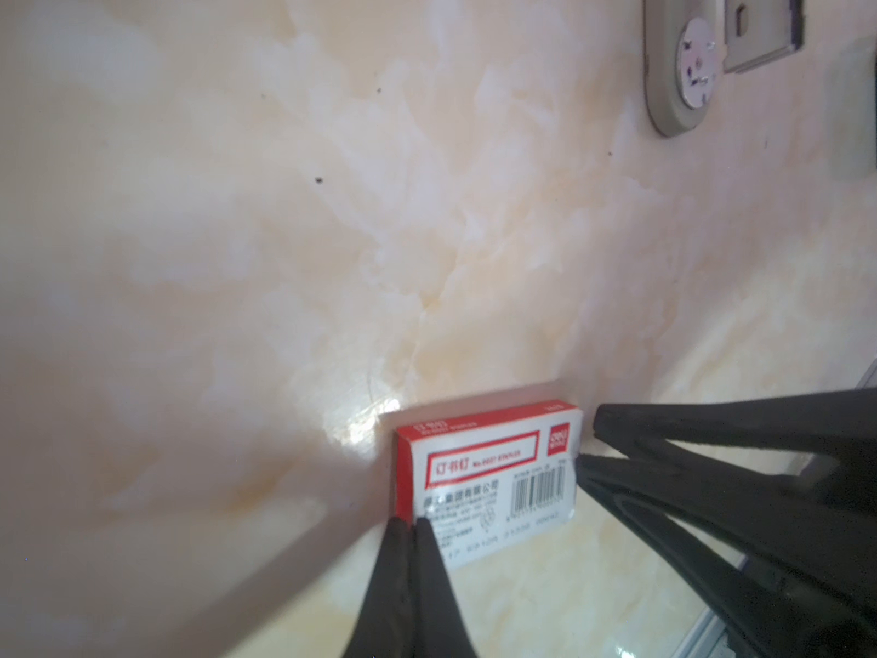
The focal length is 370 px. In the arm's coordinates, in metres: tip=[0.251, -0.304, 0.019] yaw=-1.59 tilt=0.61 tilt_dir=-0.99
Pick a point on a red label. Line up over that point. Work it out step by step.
Red label: pixel (560, 432)
Where the gripper would land: (382, 516)
Error right in the image ≈ 0.060 m
Error up in the image ≈ 0.015 m
Image right, in the arm's axes = (cos(yaw), sin(yaw)) = (cos(-1.59), sin(-1.59)) = (-0.019, -1.000)
Image up, in the arm's axes = (-sin(yaw), cos(yaw)) = (1.000, -0.019)
Move = error right × image right + error up × image up = 0.060 × (-0.019, -1.000) + 0.015 × (1.000, -0.019) = (0.014, -0.060) m
New position = tip + move = (0.251, -0.304) + (0.014, -0.060) = (0.265, -0.364) m
Distance to move = √(0.014² + (-0.060)²) = 0.062 m
Lined up before moving (within 0.02 m)? 0.062 ≥ 0.02, so no
